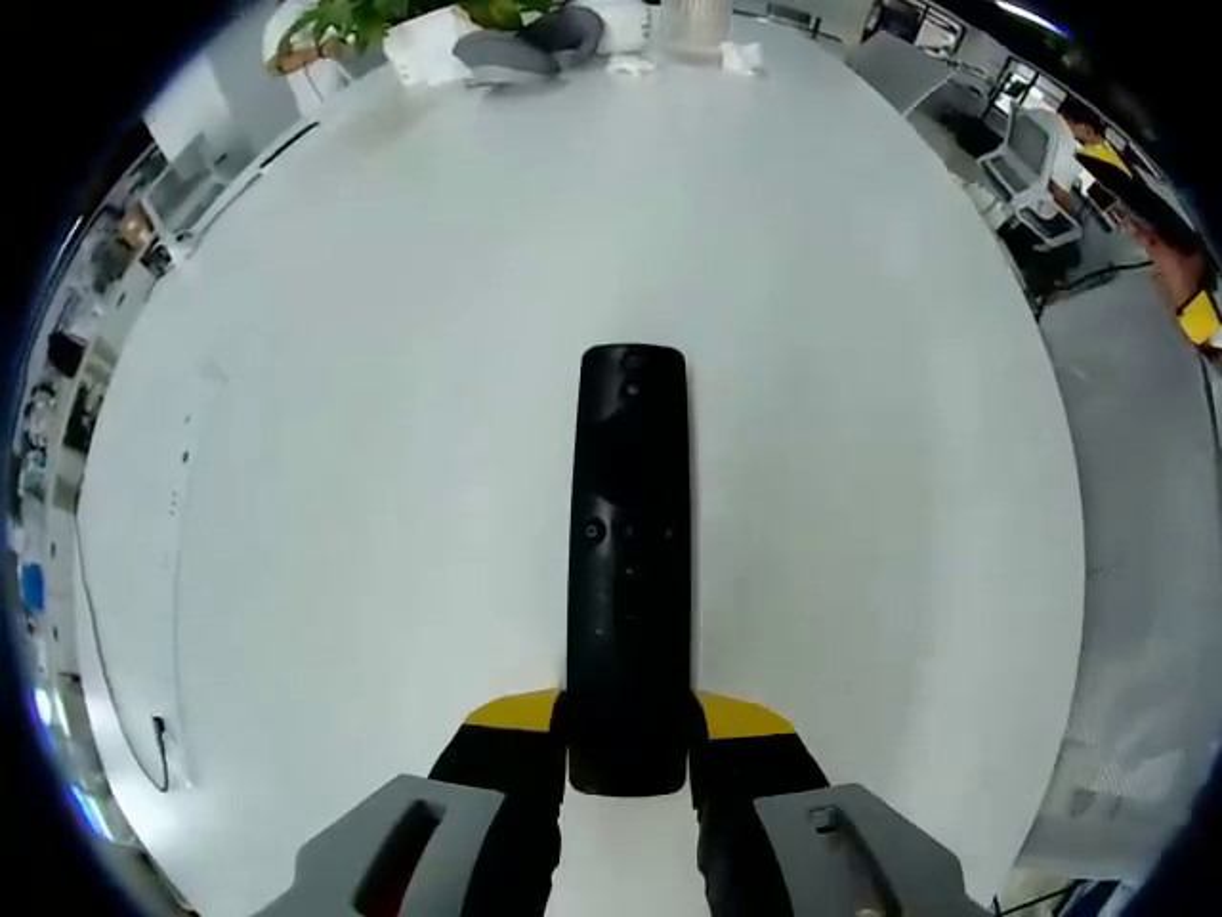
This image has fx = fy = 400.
Operator: How wide does the hand have to open to take the long black remote? Measure in cm.
Robot: 3.4 cm
Operator: what depth is the long black remote at
Measure in cm.
Robot: 11.3 cm
